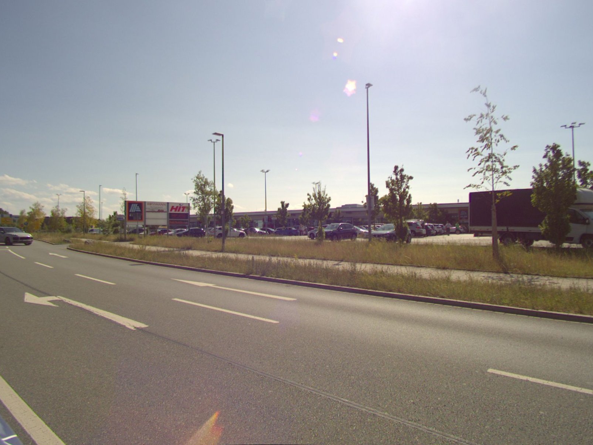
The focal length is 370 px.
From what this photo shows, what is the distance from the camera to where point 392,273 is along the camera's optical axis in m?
11.4

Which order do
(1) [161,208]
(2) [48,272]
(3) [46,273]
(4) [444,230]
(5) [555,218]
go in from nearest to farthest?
(3) [46,273] → (2) [48,272] → (5) [555,218] → (1) [161,208] → (4) [444,230]

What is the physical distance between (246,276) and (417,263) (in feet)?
22.4

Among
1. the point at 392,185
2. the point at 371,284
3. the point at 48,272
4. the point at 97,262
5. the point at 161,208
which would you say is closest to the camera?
the point at 371,284

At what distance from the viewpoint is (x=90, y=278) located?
10.9 m

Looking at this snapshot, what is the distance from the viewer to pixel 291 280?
1076 centimetres

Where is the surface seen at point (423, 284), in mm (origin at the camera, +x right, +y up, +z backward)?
(3111, -1506, -9381)

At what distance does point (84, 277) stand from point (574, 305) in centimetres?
1257

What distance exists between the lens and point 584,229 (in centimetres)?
1919

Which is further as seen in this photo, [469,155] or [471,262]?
[469,155]

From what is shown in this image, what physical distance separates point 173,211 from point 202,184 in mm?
19520

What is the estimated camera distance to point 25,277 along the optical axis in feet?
35.4

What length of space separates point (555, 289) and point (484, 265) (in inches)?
202

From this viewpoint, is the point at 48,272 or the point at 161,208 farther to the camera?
the point at 161,208

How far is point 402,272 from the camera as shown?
1280 centimetres

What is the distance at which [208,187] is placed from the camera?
2799 centimetres

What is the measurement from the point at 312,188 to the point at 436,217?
5982cm

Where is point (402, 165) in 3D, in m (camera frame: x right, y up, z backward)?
(6.47, 3.37, -23.21)

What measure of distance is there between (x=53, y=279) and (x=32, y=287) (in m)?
1.80

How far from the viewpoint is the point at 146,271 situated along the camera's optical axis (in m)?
13.3

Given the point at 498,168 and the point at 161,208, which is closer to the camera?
the point at 498,168

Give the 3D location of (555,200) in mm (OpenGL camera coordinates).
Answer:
(12292, 1009, -18467)

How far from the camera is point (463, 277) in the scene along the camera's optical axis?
11.8 m
